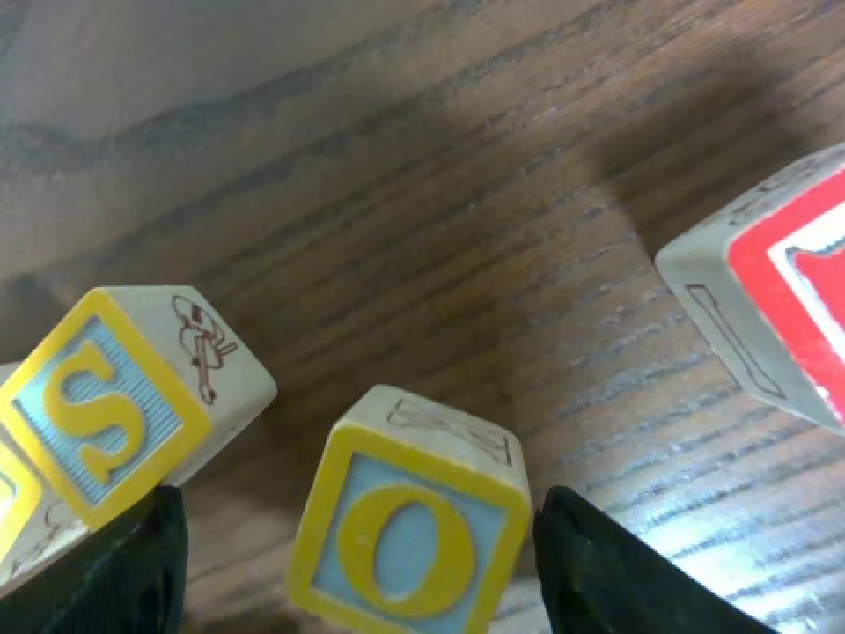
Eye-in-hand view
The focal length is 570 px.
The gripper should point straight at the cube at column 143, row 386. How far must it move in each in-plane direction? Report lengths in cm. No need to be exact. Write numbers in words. left: three centimetres, up: two centimetres
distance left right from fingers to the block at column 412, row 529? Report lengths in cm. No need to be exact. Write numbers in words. right: one centimetre
